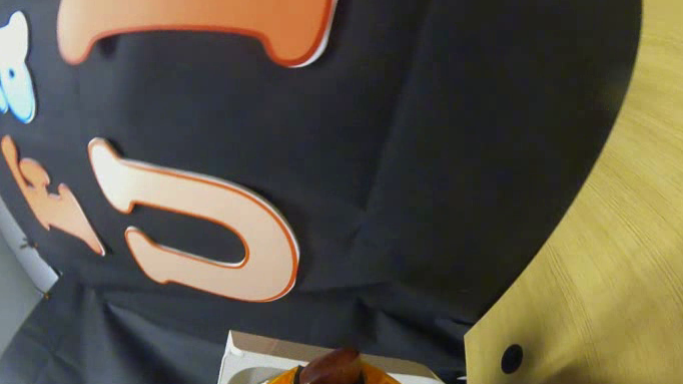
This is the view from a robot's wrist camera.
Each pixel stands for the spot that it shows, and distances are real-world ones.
Input: The spot at pixel (62, 210) and the spot at pixel (119, 122): distance?
Output: 33.6 centimeters
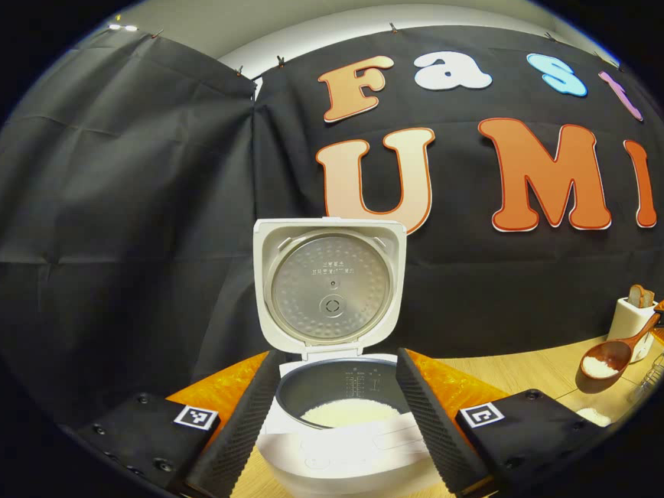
Input: The rice cooker at pixel (335, 398) and the spot at pixel (471, 324): distance?
Output: 39.2 centimeters
